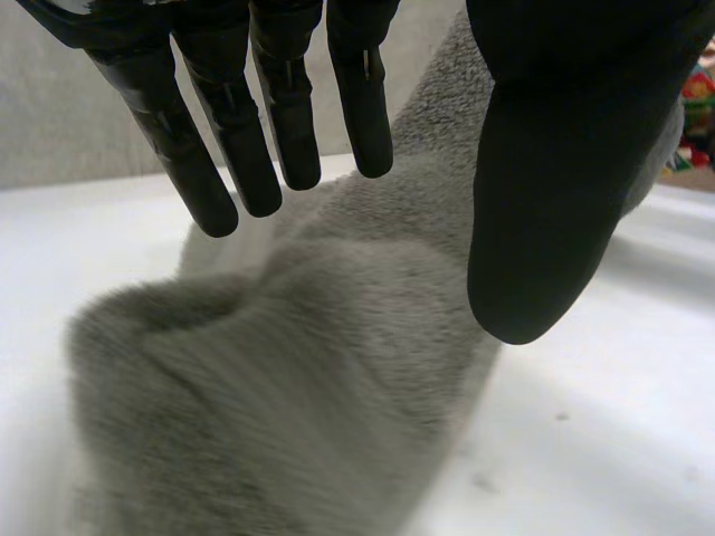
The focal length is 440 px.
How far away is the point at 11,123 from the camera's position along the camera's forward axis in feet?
1.853

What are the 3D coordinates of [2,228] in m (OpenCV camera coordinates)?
(-0.353, -0.043, 0.432)

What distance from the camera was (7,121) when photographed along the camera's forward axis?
0.562 meters

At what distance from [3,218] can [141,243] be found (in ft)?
0.647

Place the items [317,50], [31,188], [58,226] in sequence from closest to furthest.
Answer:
1. [58,226]
2. [31,188]
3. [317,50]

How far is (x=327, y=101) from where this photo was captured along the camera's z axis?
0.835m

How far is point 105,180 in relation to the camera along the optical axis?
0.647 m

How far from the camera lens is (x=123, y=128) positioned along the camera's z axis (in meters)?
0.644

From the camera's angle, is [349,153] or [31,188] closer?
[31,188]

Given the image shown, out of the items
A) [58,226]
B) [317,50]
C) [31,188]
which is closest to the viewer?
[58,226]

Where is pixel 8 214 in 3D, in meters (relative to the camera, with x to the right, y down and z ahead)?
(-0.383, -0.062, 0.476)

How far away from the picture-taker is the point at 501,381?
217 millimetres

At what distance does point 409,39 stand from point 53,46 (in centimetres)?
63.3

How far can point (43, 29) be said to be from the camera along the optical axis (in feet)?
1.816

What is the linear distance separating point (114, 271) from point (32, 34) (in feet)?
1.410

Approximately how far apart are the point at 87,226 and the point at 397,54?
70.3 cm

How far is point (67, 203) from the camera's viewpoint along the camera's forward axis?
1.714 feet

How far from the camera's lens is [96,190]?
1.925 ft

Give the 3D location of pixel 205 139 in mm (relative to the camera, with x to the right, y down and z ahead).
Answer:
(-253, -219, 720)

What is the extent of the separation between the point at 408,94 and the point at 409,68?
5.1 cm

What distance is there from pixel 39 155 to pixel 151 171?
0.143m

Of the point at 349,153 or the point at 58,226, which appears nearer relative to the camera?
the point at 58,226
